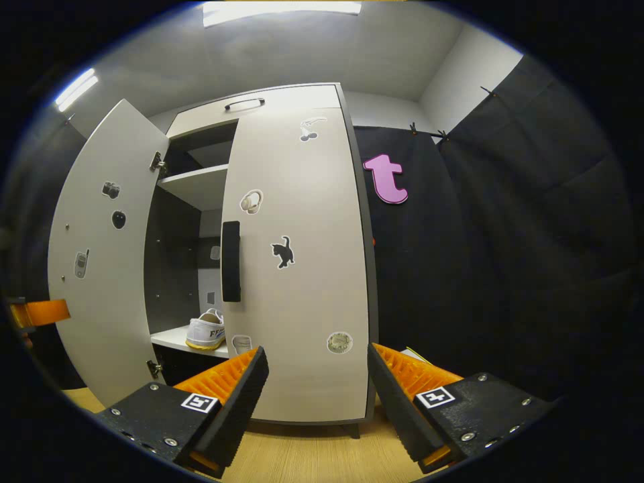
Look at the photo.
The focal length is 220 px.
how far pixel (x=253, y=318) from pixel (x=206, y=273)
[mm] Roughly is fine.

436 millimetres

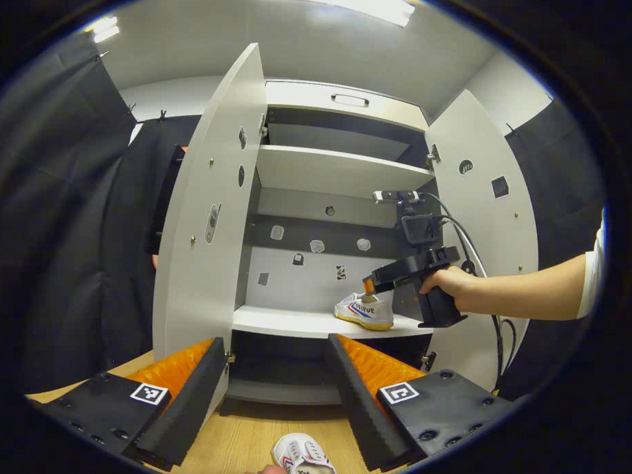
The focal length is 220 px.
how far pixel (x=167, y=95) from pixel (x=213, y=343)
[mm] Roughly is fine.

1828 millimetres

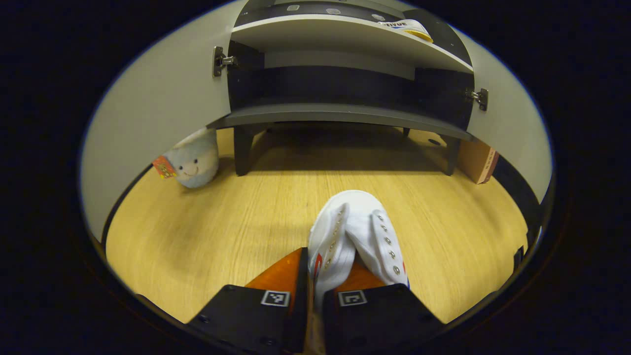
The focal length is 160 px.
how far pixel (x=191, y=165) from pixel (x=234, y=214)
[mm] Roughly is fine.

127 millimetres

